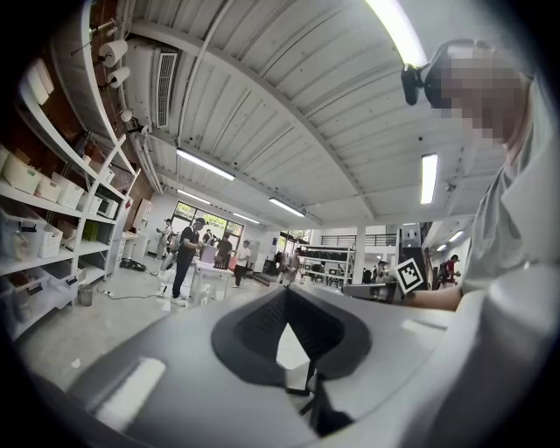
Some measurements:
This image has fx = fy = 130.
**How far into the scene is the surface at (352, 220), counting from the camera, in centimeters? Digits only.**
399.3

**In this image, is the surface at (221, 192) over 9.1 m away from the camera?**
No

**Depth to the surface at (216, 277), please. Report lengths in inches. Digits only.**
87.3

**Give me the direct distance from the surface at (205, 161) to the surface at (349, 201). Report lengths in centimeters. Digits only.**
338.5

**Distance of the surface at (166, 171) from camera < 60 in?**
No

